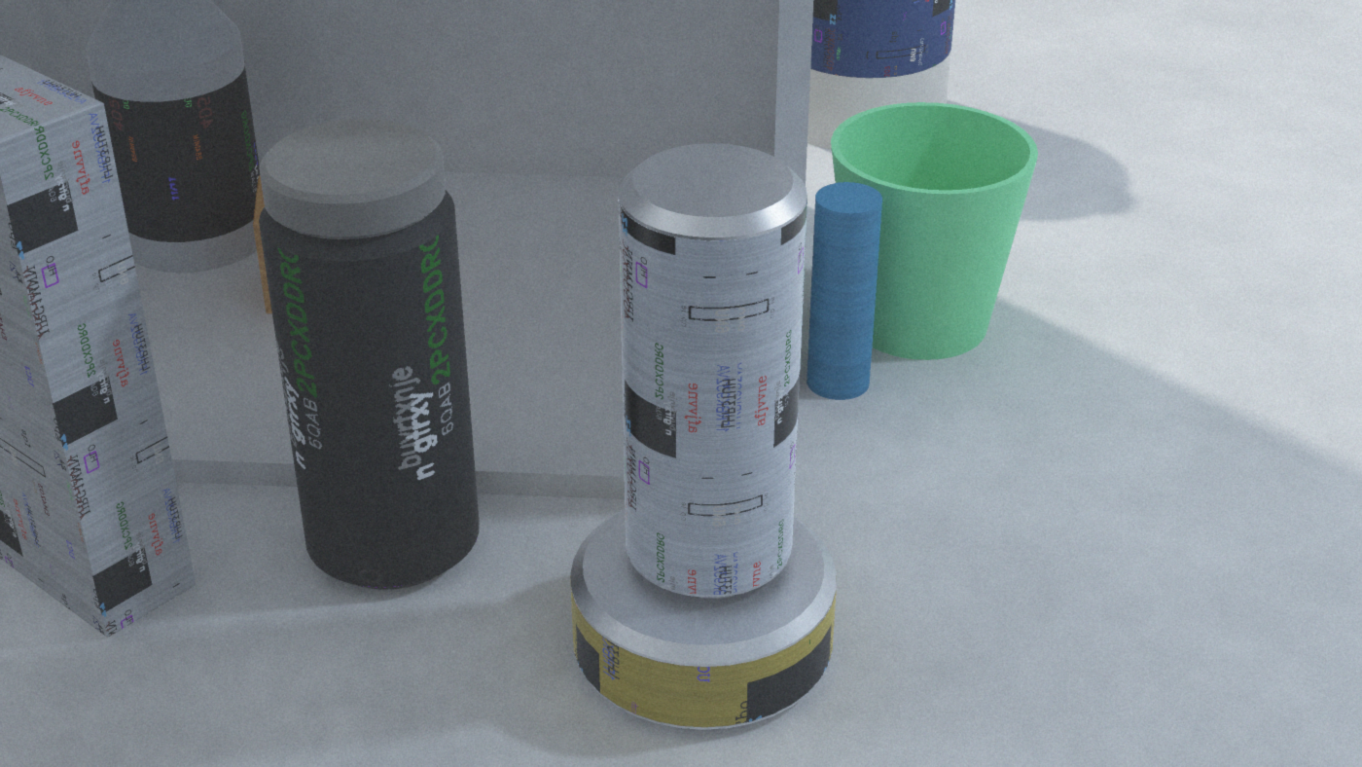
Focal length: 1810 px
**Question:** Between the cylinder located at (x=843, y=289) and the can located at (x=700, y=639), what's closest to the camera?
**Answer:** the can

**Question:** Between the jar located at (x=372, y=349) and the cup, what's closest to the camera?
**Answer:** the jar

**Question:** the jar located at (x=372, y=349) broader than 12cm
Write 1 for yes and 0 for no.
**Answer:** 0

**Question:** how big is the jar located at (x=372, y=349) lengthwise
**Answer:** 15.7cm

